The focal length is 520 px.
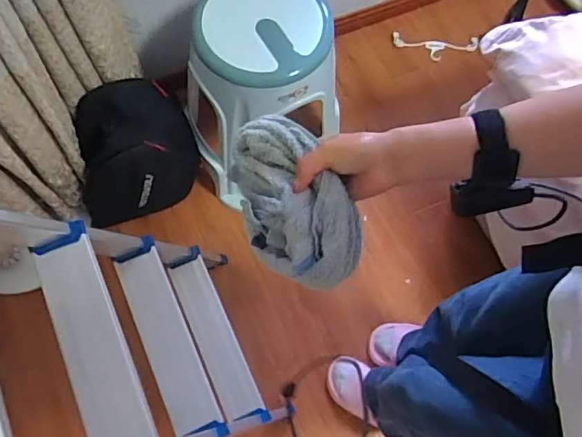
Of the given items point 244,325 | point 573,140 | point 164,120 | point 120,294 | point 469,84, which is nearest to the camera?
point 573,140

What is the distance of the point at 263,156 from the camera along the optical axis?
0.517 meters

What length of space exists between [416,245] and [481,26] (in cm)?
103.7

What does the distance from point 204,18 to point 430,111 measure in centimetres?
95.4

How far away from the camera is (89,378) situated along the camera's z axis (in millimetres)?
727

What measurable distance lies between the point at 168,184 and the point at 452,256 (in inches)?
31.53

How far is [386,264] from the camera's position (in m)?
1.448

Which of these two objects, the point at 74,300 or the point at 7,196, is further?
the point at 7,196

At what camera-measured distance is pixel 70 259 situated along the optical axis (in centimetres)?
74.6

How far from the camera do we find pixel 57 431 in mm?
1293

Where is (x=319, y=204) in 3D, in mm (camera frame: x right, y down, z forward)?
(26, -13, 485)

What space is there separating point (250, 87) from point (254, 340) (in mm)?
671

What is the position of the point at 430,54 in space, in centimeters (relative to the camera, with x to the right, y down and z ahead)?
(46.1, -54.3, 173.6)

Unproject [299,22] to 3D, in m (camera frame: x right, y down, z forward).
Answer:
(0.018, -0.410, 1.082)

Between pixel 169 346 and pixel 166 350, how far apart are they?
0.010 meters

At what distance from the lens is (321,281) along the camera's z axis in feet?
1.641

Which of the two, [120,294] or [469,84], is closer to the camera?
[120,294]

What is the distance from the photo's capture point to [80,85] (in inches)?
46.25

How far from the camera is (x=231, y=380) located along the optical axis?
43.71 inches

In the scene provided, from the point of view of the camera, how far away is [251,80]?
1.040m

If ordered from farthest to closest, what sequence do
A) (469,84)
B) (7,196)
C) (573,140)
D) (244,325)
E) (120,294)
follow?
(469,84) → (244,325) → (7,196) → (120,294) → (573,140)

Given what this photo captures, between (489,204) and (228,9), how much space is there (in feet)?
2.538

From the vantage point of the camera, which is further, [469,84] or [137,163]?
[469,84]
